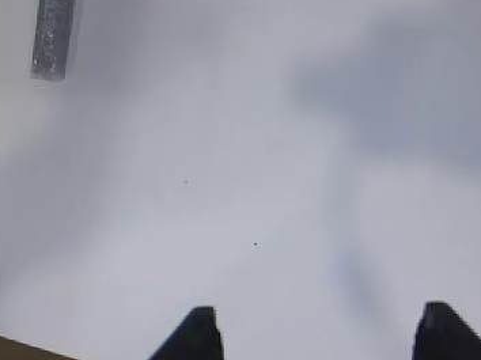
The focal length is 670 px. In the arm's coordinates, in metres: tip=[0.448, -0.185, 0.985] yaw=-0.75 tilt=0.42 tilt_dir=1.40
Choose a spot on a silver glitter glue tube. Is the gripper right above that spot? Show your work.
Silver glitter glue tube: pixel (49, 11)
Spot straight below the gripper: (404, 203)
Gap right in the picture ≈ -0.184 m
Gap up in the picture ≈ 0.096 m
Picture right, in the arm's axes = (cos(yaw), sin(yaw)) = (cos(-0.75), sin(-0.75)) = (0.732, -0.682)
Picture up, in the arm's axes = (-sin(yaw), cos(yaw)) = (0.682, 0.732)
Move = gap right × picture right + gap up × picture up = -0.184 × (0.732, -0.682) + 0.096 × (0.682, 0.732) = (-0.069, 0.196) m
New position = tip + move = (0.448, -0.185) + (-0.069, 0.196) = (0.379, 0.011) m
Distance to move = √((-0.069)² + 0.196²) = 0.208 m
Lined up (within 0.02 m)? 0.208 ≥ 0.02, so no
